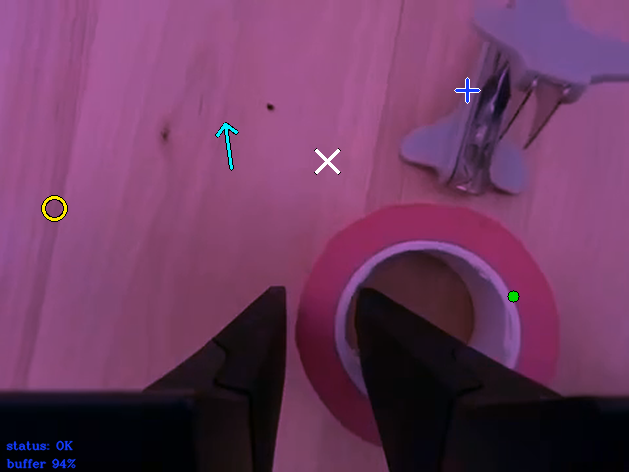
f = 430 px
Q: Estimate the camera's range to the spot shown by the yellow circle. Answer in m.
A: Roughly 0.127 meters.
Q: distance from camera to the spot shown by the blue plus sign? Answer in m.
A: Roughly 0.125 meters from the viewpoint.
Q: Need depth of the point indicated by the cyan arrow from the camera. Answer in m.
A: Close to 0.128 meters.
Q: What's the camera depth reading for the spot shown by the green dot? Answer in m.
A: Approximately 0.111 meters.
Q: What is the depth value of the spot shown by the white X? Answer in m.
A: Close to 0.127 meters.
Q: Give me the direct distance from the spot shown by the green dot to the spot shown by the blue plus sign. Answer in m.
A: 0.059 meters or so.
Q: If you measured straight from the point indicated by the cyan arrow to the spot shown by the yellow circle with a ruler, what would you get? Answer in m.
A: ~0.059 meters
